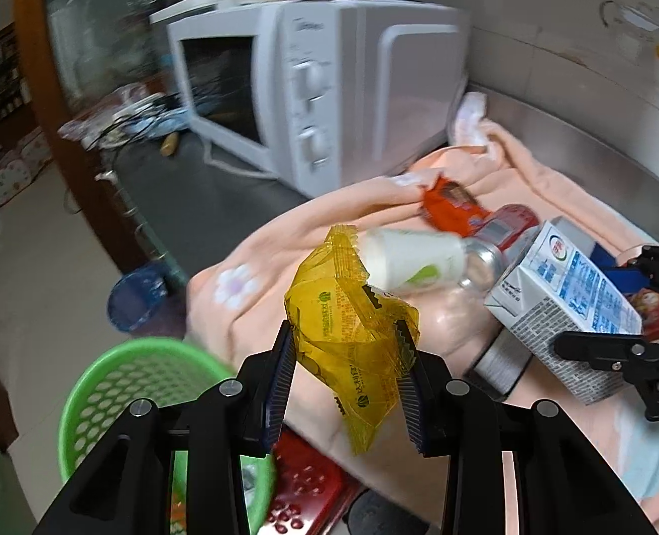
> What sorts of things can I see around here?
Microwave, yellow wrapper, green basket, peach cloth, cup, carton
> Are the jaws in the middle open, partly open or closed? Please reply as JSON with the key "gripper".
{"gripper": "partly open"}
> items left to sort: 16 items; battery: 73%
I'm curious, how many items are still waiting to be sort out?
16 items
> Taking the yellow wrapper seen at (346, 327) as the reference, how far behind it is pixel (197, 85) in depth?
328mm
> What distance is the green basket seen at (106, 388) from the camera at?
291mm
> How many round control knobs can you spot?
There are two round control knobs.
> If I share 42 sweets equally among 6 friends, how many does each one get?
Each friend gets 7 sweets.
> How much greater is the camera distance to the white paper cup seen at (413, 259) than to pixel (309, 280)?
134mm
